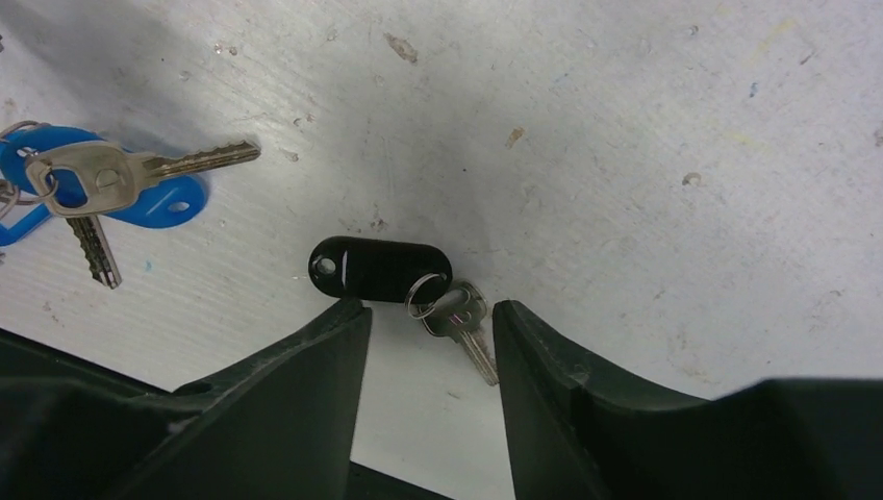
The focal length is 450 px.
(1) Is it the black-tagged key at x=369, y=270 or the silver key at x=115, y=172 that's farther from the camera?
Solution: the black-tagged key
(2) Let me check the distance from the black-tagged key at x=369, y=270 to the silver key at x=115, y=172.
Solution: 7.6 centimetres
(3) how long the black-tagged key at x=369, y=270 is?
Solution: 4.9 centimetres
